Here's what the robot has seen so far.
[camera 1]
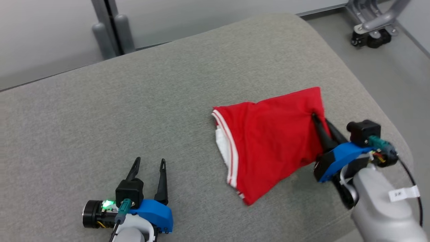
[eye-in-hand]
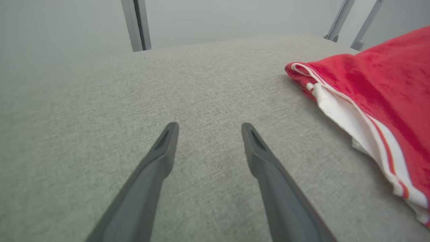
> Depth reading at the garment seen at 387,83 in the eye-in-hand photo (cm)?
15.6 centimeters.
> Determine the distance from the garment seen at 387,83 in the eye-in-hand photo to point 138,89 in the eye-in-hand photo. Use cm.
25.3 centimeters.
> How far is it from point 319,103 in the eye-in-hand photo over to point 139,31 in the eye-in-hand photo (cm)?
54.3 centimeters.
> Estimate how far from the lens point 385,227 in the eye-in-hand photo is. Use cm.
9.9 centimeters.
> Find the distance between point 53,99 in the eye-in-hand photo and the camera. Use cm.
15.7 centimeters.
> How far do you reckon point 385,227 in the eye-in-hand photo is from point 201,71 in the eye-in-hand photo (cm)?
21.2 centimeters.
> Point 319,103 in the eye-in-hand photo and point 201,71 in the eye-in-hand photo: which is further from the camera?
Point 201,71 in the eye-in-hand photo.
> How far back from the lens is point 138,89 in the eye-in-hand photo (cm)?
17.4 centimeters.
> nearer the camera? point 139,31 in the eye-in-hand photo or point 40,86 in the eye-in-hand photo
Point 40,86 in the eye-in-hand photo.
